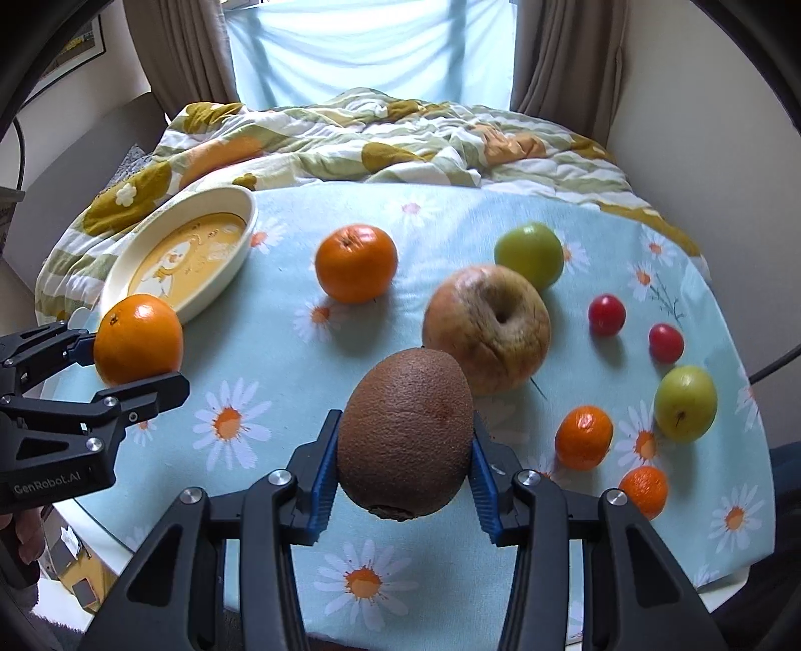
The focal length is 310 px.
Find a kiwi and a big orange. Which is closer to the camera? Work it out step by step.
Kiwi: pixel (407, 419), depth ≈ 9.3 cm
Big orange: pixel (357, 258), depth ≈ 18.9 cm
Comparison: 9.3 < 18.9
Closer: kiwi
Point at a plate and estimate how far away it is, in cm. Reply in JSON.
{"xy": [193, 249], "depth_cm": 26.0}
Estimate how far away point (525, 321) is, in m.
0.15
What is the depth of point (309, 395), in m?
0.19
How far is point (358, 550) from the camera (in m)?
0.14
